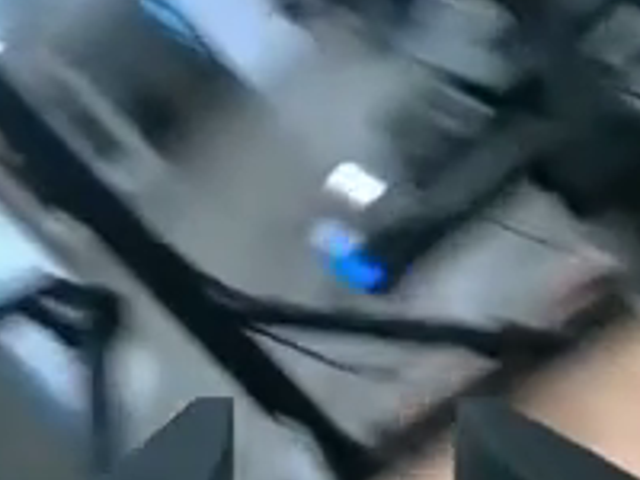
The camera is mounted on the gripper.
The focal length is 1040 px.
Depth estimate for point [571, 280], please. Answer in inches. Around 39.0 inches.
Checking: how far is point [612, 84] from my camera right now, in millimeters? Around 875 millimeters.
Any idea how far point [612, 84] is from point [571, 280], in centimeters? Around 20.1 centimeters.
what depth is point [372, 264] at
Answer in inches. Around 51.0 inches.
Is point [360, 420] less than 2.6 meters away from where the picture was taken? Yep.
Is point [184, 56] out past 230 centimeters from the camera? Yep.
